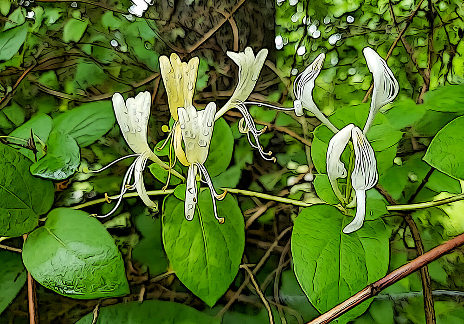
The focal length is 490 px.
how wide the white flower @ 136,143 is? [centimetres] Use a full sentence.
The white flower @ 136,143 is roughly 2.3cm across.
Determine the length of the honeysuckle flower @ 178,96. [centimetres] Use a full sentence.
The estimate for the length of the honeysuckle flower @ 178,96 is 5.0cm.
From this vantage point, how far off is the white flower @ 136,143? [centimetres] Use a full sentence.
Judging by eye, the white flower @ 136,143 is 18.6cm from the camera.
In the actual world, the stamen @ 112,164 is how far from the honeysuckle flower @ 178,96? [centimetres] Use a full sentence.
Taking depth into account, the stamen @ 112,164 and the honeysuckle flower @ 178,96 are 4.0cm apart.
